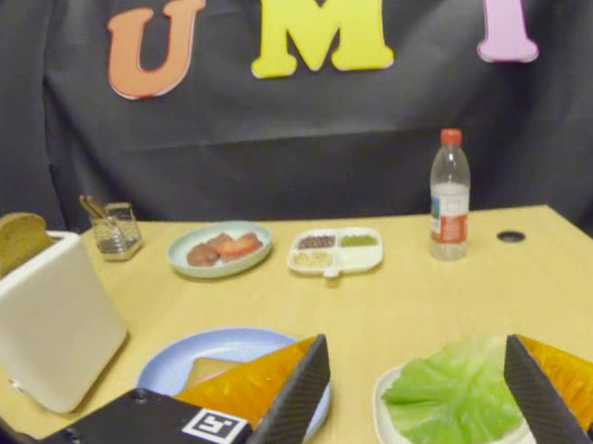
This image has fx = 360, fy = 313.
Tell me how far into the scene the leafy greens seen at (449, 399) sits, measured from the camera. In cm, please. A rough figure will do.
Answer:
26 centimeters
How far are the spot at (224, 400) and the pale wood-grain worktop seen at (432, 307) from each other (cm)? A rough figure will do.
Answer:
40 centimeters
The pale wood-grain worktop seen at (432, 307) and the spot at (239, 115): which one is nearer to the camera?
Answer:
The pale wood-grain worktop seen at (432, 307)
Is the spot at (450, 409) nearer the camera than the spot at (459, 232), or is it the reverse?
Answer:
The spot at (450, 409)
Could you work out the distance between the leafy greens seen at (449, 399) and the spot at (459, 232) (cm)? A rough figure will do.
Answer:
35 centimeters
